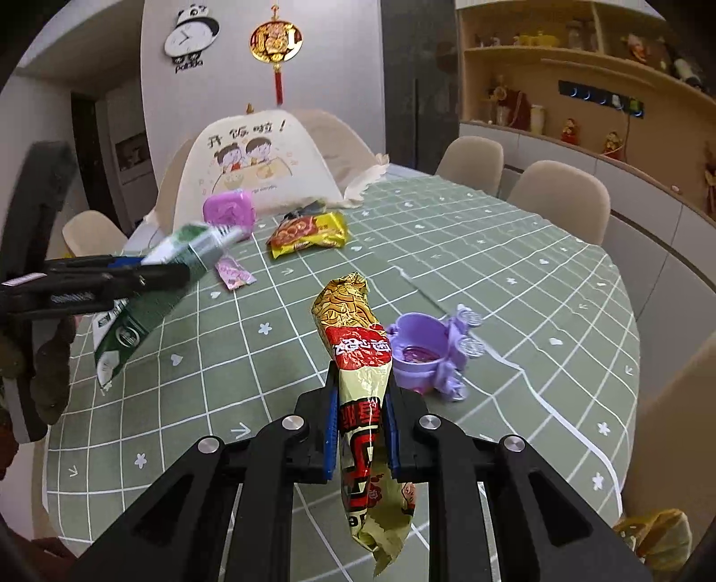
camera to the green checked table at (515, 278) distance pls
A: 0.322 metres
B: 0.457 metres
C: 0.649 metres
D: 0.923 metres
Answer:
A: 0.322 metres
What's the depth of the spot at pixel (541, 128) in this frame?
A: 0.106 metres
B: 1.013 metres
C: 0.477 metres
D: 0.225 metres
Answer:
B: 1.013 metres
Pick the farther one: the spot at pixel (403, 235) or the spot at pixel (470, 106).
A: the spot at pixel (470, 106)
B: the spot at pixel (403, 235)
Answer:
A: the spot at pixel (470, 106)
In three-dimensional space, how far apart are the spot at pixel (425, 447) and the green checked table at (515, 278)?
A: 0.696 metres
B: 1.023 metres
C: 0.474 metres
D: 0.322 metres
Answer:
D: 0.322 metres
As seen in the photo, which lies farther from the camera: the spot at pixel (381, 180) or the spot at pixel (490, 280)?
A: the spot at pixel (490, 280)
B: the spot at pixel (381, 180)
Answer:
B: the spot at pixel (381, 180)
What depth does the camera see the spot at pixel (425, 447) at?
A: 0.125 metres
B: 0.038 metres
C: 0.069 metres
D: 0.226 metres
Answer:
C: 0.069 metres
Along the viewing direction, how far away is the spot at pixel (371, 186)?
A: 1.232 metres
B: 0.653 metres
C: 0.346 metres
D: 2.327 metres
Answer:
B: 0.653 metres
